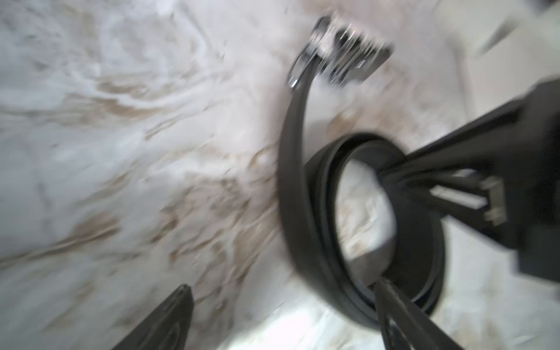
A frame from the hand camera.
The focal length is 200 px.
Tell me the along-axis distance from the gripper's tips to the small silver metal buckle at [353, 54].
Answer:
Approx. 12.1 centimetres
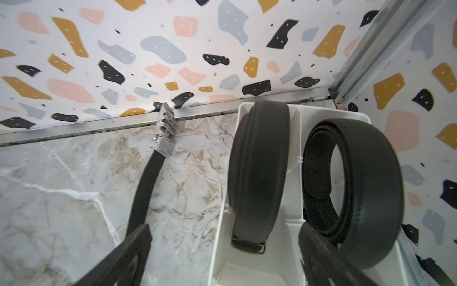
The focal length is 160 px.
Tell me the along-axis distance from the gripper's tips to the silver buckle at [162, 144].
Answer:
Approx. 15.9 centimetres
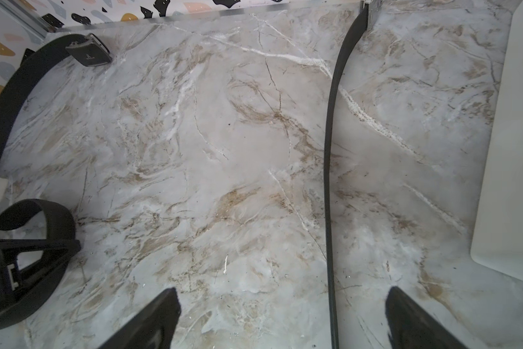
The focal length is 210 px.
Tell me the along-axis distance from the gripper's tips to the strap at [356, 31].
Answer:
Approx. 29.3 centimetres
